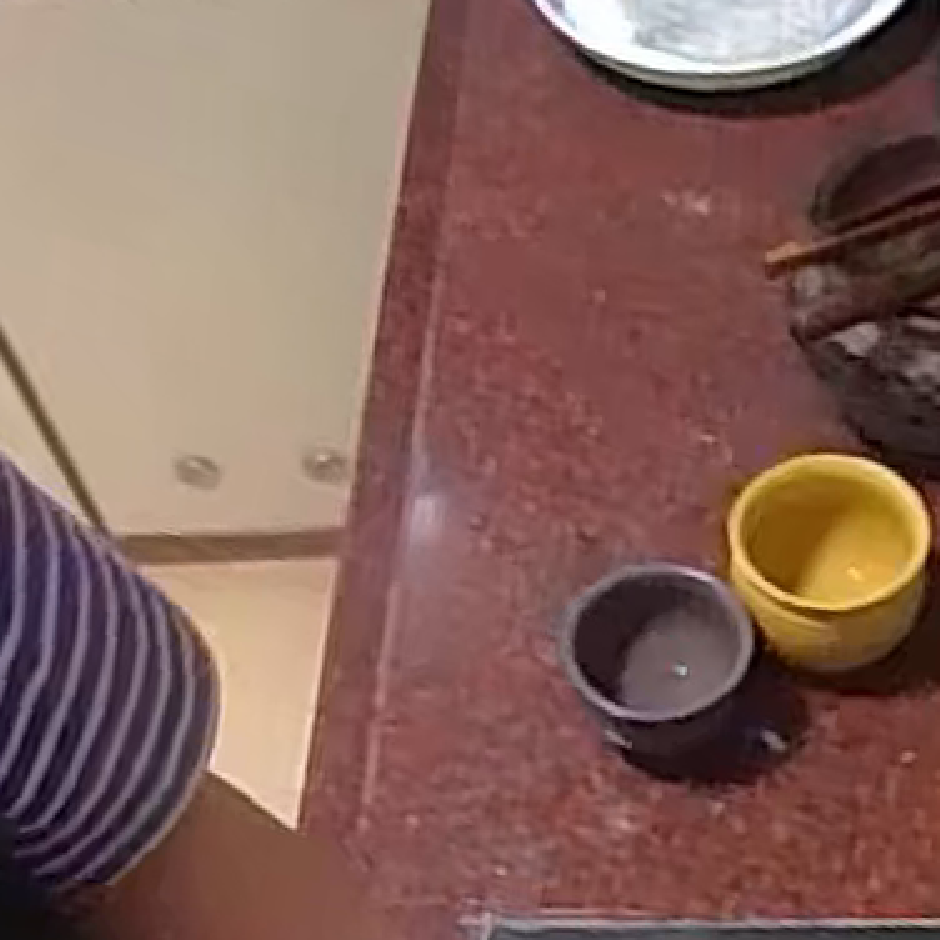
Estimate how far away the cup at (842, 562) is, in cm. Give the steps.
Endpoints: (829, 452), (829, 673)
Actual span ≈ 9.4 cm
Span in the image = 673 − 452 = 221 px
Focal length ≈ 1720 px
Distance = focal length × actual span ÷ span in the image = 1720 × 9.4 ÷ 221 = 73.2 cm
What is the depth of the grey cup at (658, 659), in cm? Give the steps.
Endpoints: (559, 652), (758, 652)
Actual span ≈ 8.3 cm
Span in the image = 758 − 559 = 199 px
Distance = focal length × actual span ÷ span in the image = 1720 × 8.3 ÷ 199 = 71.7 cm
